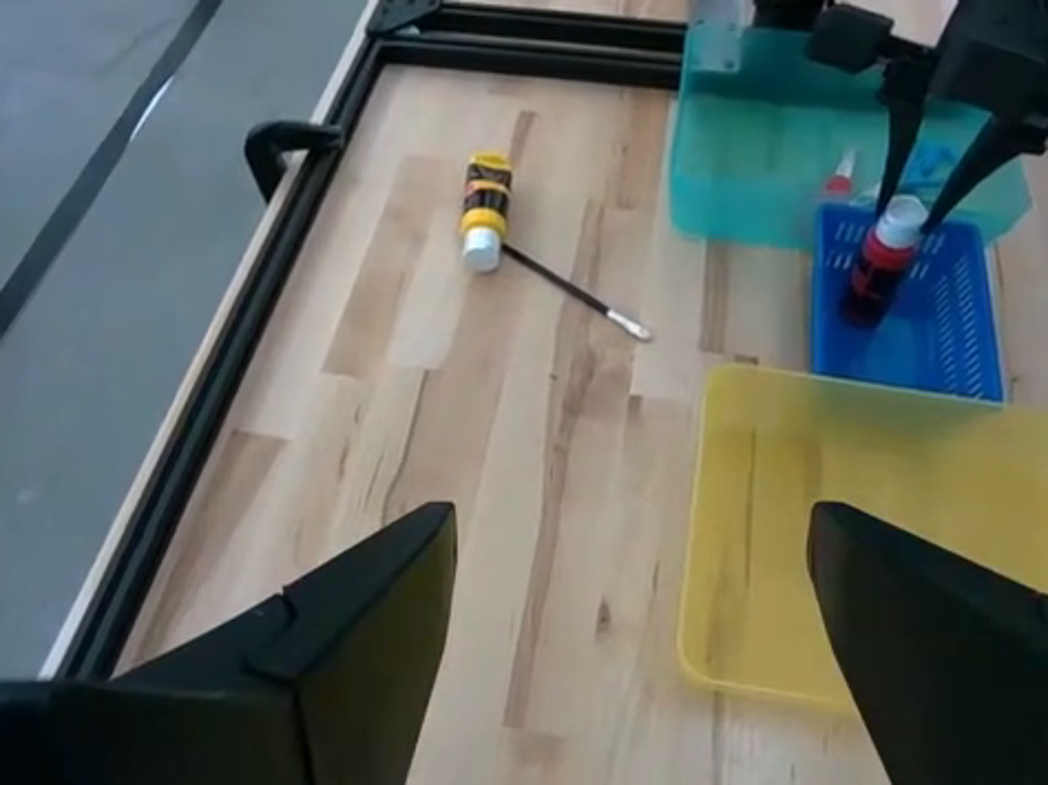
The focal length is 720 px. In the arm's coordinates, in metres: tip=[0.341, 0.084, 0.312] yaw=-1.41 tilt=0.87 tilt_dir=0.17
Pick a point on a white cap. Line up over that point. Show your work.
White cap: at (903, 220)
Going straight down, the gripper lands at: (603, 734)
Offset right in the image ~ 0.190 m
Offset up in the image ~ 0.281 m
Image right, in the arm's axes = (cos(yaw), sin(yaw)) = (cos(-1.41), sin(-1.41)) = (0.160, -0.987)
Image up, in the arm's axes = (-sin(yaw), cos(yaw)) = (0.987, 0.160)
Move = offset right * image right + offset up * image up = 0.190 * (0.160, -0.987) + 0.281 * (0.987, 0.160) = (0.308, -0.143) m
Goal = tip + move = (0.341, 0.084) + (0.308, -0.143) = (0.649, -0.059) m
Length of the move = sqrt(0.308**2 + (-0.143)**2) = 0.340 m
Already lined up (within 0.02 m)? 0.340 >= 0.02, so no
